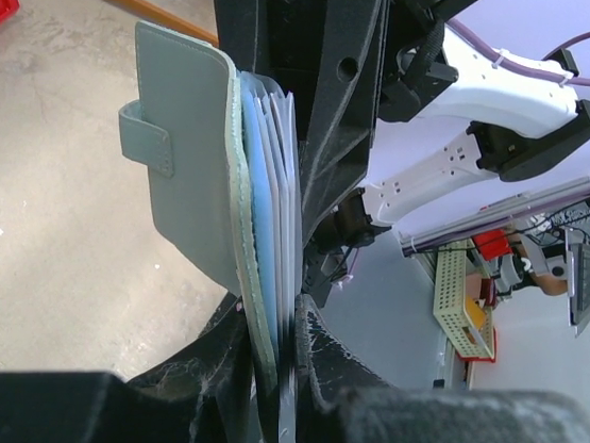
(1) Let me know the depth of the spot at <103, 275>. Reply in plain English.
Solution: Seen from the camera, the spot at <103, 275> lies at a depth of 0.448 metres.
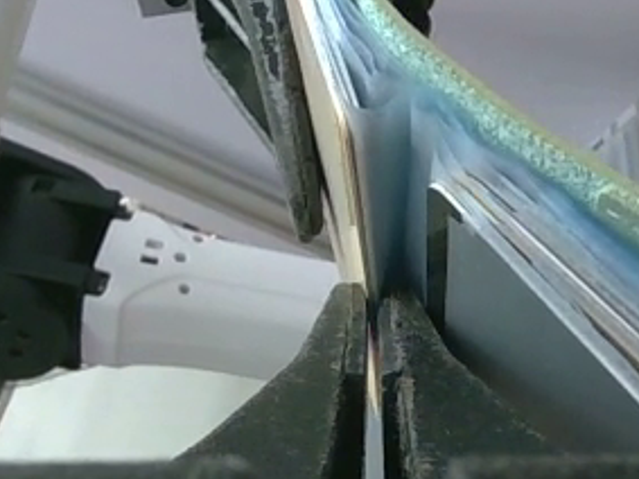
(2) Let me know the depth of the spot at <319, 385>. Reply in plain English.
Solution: Seen from the camera, the spot at <319, 385> lies at a depth of 0.098 metres.
